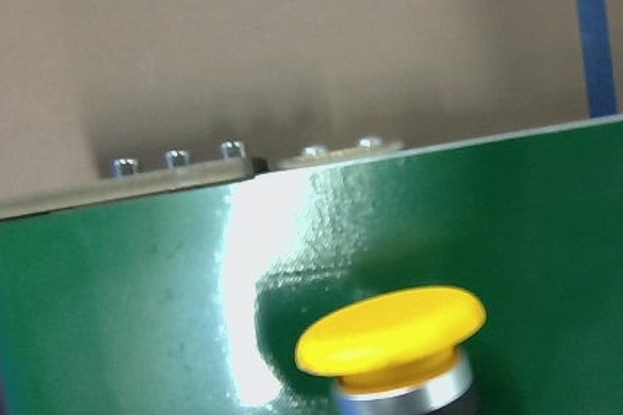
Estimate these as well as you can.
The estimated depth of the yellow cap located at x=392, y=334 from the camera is 14 centimeters.
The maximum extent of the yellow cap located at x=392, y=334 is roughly 4 centimeters.
